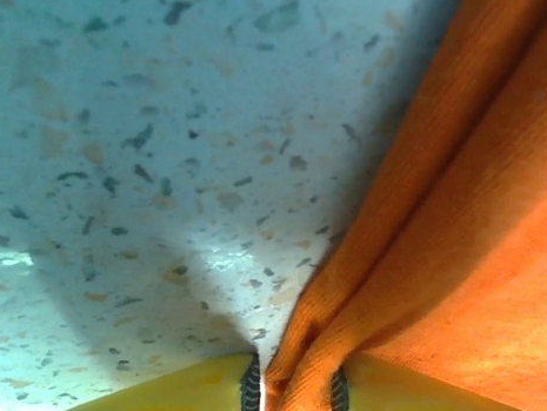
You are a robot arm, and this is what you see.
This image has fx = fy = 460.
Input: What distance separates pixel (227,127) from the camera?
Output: Approx. 5.2 cm.
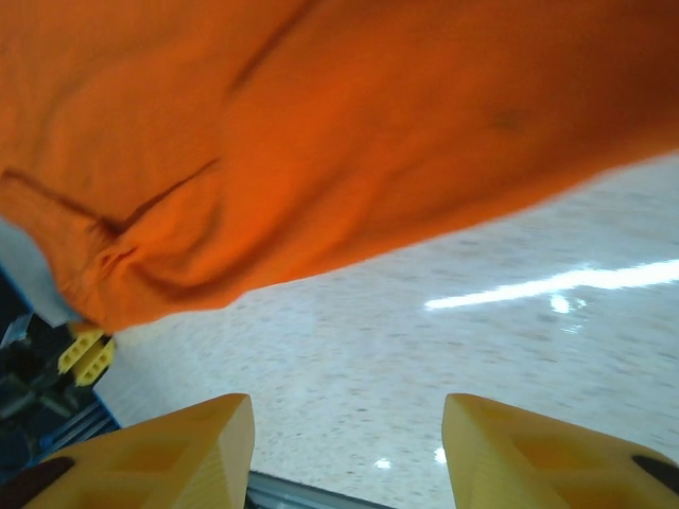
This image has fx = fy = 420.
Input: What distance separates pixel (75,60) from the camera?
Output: Approx. 26.5 cm.
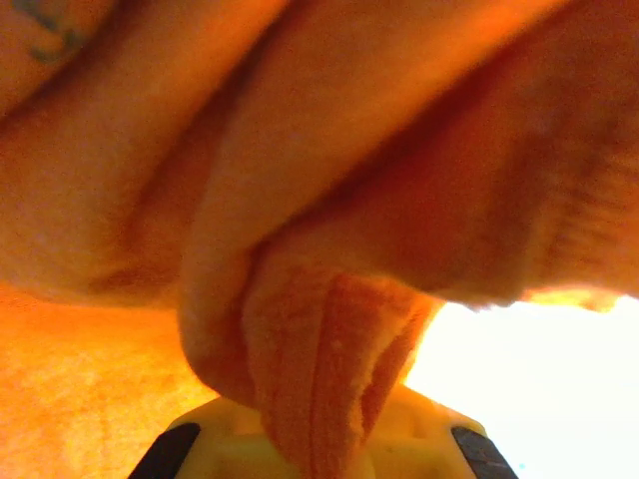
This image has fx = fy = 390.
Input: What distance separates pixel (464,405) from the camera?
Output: Approx. 12.0 cm.
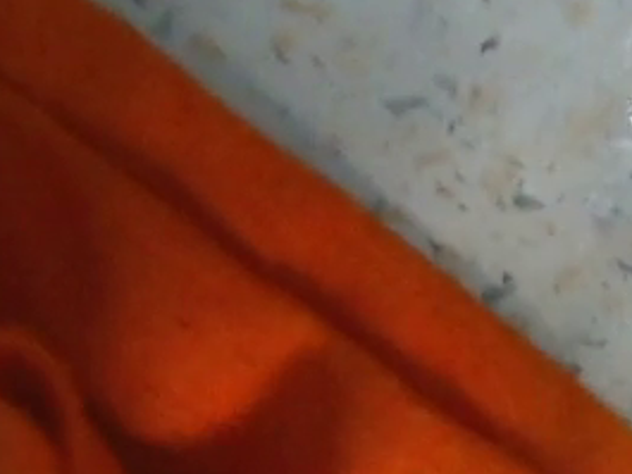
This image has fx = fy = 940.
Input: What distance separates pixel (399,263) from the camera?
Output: Approx. 8.2 cm.
